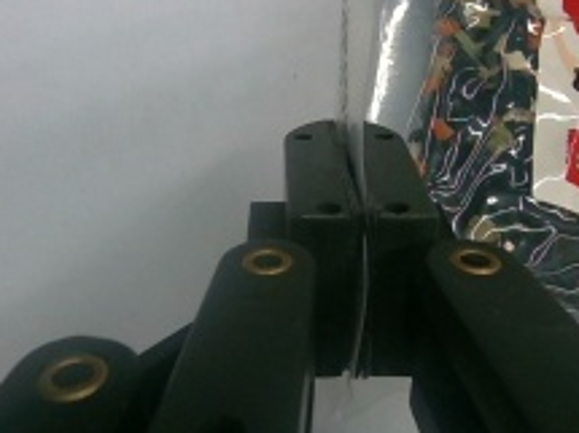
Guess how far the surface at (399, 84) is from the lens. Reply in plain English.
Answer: About 4.9in from the camera.
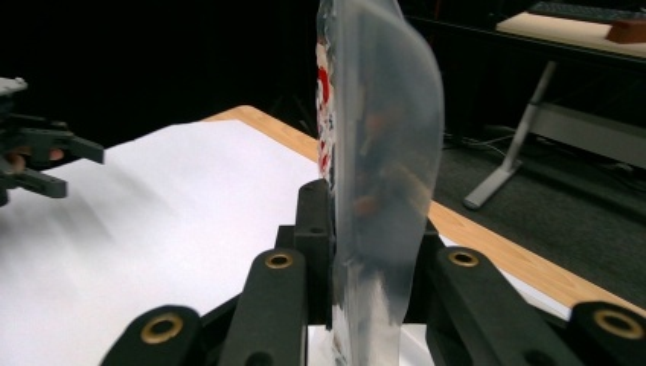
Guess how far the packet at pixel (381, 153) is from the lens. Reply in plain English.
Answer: About 2.4in from the camera.
